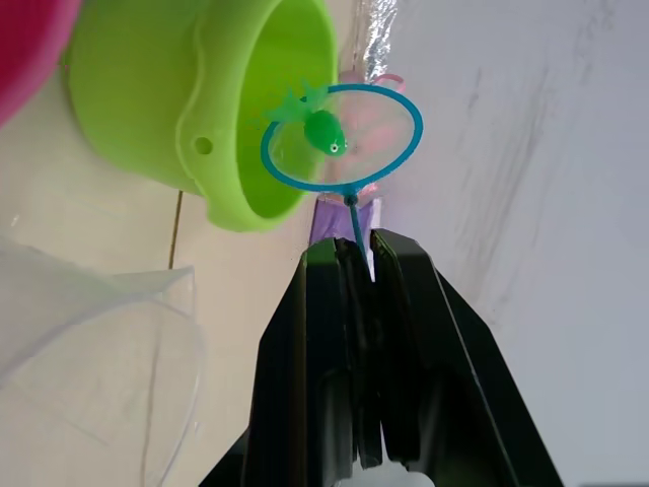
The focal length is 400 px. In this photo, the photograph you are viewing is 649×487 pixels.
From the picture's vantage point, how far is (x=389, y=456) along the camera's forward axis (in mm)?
66

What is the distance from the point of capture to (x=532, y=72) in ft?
1.965

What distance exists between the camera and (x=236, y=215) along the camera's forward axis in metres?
0.164

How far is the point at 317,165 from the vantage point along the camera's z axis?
0.640 feet

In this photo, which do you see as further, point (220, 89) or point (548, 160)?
point (548, 160)

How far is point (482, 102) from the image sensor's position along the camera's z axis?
0.629m

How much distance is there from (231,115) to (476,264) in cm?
62.1

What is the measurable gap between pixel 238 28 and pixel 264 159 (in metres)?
0.065

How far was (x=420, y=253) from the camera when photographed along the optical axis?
0.075 meters

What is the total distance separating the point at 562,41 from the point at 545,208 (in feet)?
0.797

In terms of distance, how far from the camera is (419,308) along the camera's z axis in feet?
0.208

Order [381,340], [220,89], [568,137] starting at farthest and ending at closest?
[568,137] > [220,89] > [381,340]

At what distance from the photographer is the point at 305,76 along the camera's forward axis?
0.210 m

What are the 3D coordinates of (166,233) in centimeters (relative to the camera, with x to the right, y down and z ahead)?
(-10.9, -0.4, 27.4)

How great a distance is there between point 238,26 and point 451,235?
0.609 metres

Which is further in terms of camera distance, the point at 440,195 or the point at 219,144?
the point at 440,195

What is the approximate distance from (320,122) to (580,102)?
538 millimetres

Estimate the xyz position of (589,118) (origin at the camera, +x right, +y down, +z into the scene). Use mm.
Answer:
(383, -175, 569)

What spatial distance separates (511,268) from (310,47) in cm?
57.6

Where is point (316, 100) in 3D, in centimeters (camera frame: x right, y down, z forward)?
(-0.4, -7.2, 20.6)

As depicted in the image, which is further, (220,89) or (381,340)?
(220,89)

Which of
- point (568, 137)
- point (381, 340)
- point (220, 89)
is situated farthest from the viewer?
point (568, 137)

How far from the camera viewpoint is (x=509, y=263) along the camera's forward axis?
2.153ft
